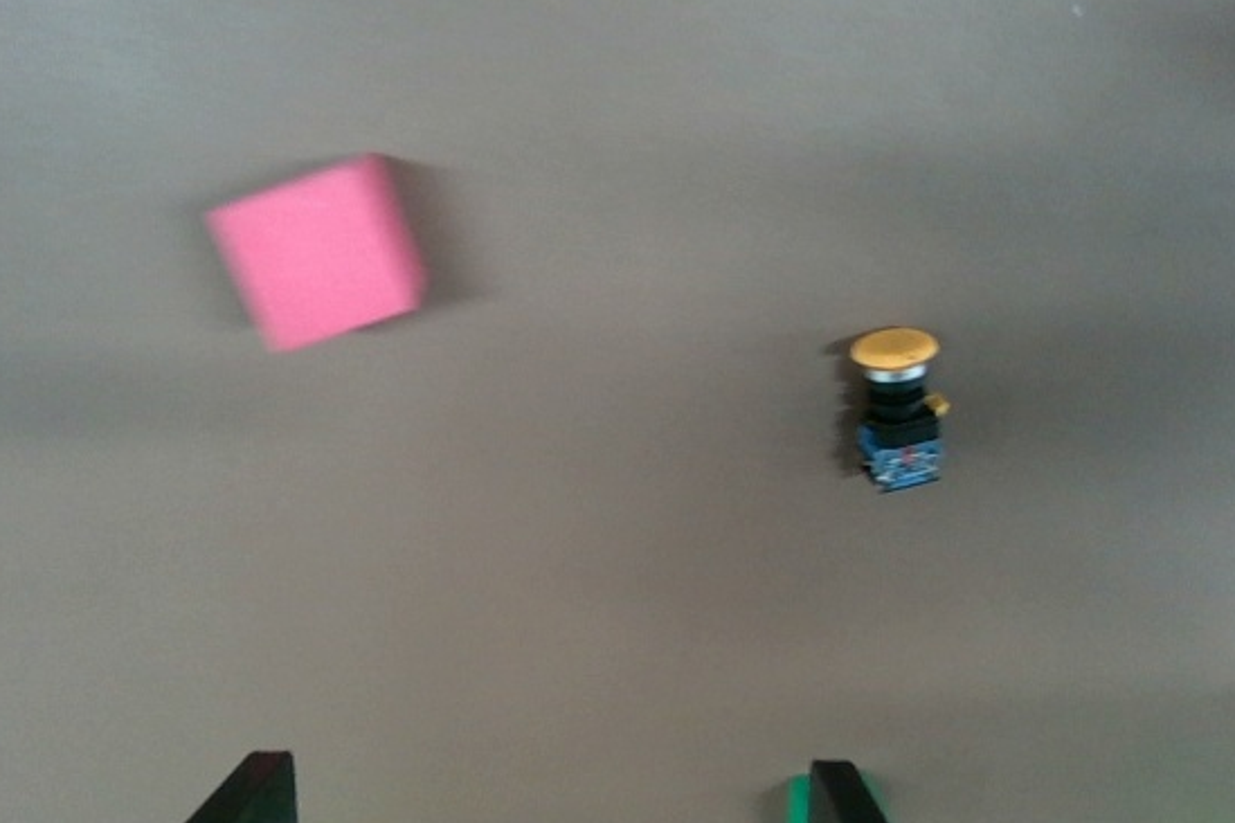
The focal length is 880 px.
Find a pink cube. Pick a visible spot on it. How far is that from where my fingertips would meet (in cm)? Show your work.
Where the fingertips would meet: pixel (552, 806), depth ≈ 16.4 cm
Pink cube: pixel (318, 252), depth ≈ 33.6 cm
Ahead = object depth - fingertip depth = 33.6 - 16.4 = 17.2 cm
Right of the fingertips ≈ -10.1 cm
Down from the fingertips ≈ -14.9 cm
Total distance = √(ahead² + right² + down²) = √(17.2² + (-10.1)² + (-14.9)²) = 24.9 cm
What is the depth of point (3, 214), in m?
0.370
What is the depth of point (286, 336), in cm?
34.8
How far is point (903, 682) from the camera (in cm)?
53.4
